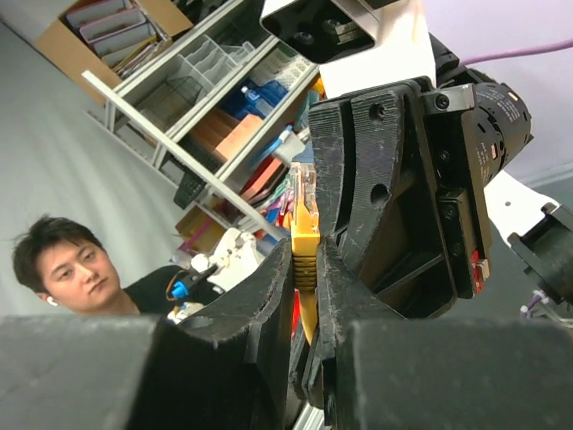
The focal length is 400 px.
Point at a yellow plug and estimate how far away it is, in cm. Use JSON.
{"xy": [305, 230], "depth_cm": 13.3}
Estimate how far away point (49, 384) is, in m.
0.031
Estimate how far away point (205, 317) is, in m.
0.075
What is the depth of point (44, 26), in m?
1.987
